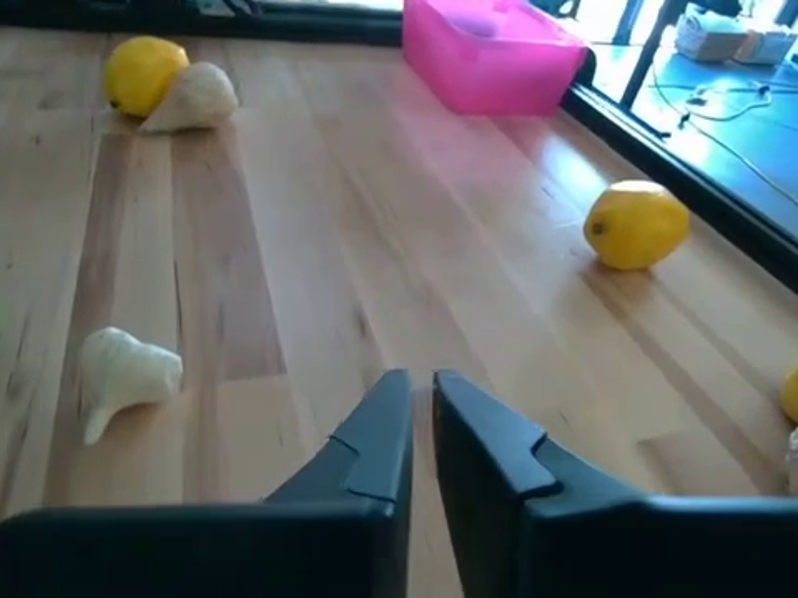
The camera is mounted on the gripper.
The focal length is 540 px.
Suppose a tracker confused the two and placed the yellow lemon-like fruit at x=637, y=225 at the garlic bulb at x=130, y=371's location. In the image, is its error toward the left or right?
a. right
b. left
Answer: b
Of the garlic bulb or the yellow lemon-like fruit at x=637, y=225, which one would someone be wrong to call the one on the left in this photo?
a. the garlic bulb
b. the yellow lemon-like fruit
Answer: b
